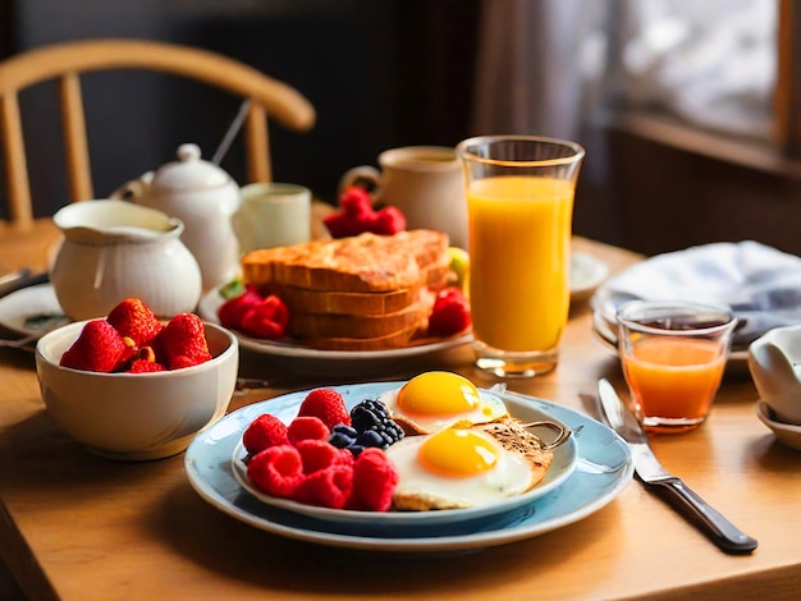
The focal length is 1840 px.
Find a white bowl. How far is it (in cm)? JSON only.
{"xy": [136, 398], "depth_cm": 111.0}
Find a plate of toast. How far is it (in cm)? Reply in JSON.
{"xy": [352, 298], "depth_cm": 130.2}
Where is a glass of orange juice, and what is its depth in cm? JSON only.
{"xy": [518, 248], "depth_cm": 129.4}
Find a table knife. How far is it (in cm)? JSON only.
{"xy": [668, 480], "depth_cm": 109.9}
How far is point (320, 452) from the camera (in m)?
1.03
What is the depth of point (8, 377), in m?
1.29
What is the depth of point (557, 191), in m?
1.29
